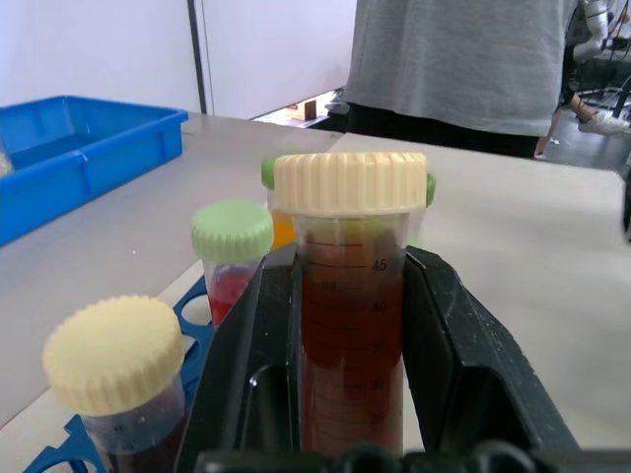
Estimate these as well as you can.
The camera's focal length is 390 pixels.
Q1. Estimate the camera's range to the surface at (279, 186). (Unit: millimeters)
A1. 82 mm

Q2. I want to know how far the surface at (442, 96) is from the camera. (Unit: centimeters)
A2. 70.1 cm

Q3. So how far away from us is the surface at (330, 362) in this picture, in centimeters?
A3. 8.5 cm

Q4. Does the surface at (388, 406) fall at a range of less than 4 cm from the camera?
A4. nope

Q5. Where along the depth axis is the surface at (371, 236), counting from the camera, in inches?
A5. 3.0 in

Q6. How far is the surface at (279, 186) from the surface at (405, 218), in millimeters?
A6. 27 mm

